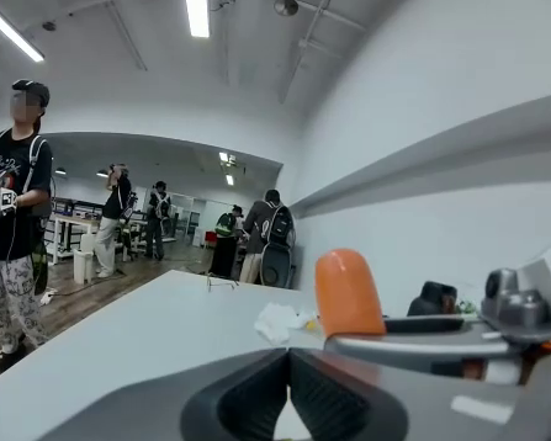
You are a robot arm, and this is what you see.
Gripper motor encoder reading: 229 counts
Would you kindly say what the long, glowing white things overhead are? They are ceiling lights.
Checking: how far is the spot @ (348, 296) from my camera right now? About 109mm.
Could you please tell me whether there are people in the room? Yes, there are.
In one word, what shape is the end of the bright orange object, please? Rounded
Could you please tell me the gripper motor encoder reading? The gripper motor encoder reads 229 counts.
